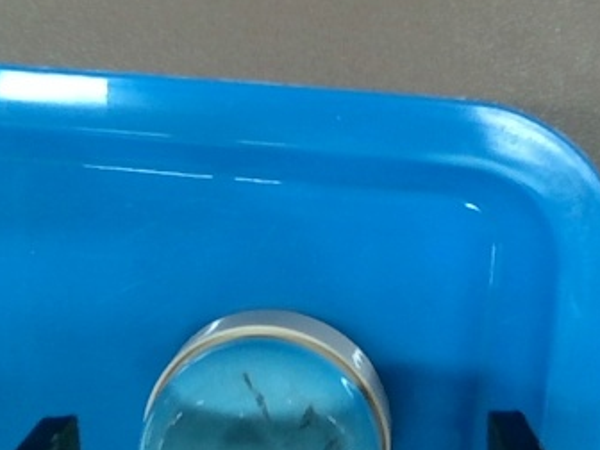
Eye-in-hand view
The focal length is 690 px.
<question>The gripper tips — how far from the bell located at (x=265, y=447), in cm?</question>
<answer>1.6 cm</answer>
